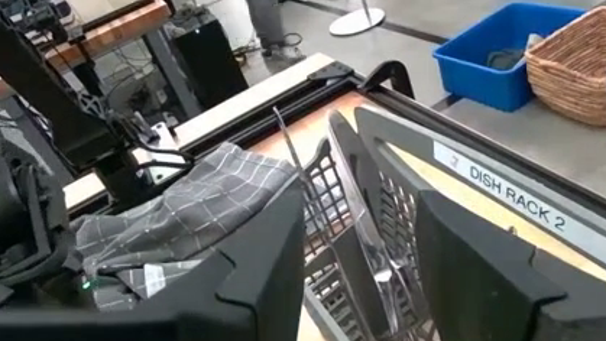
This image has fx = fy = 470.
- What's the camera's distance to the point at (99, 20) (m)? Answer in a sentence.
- Relative to the camera, the point at (99, 20) sits at a depth of 1.81 metres.
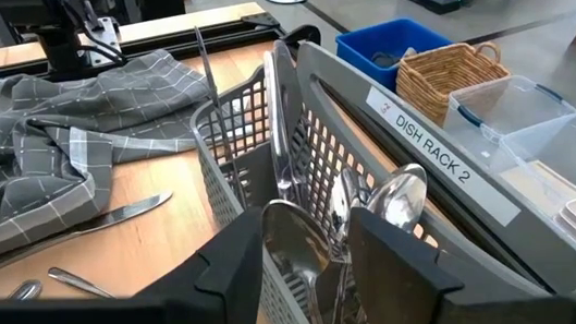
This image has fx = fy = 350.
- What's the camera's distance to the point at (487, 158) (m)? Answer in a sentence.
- Relative to the camera, the point at (487, 158) sits at a depth of 1.57 metres.
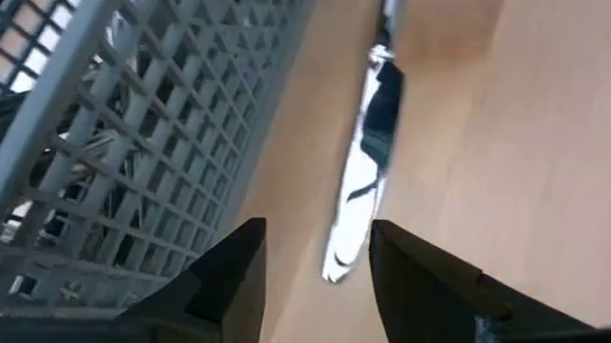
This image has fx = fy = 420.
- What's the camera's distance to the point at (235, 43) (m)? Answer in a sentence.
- Relative to the camera, the point at (235, 43) sits at a depth of 0.17 metres.
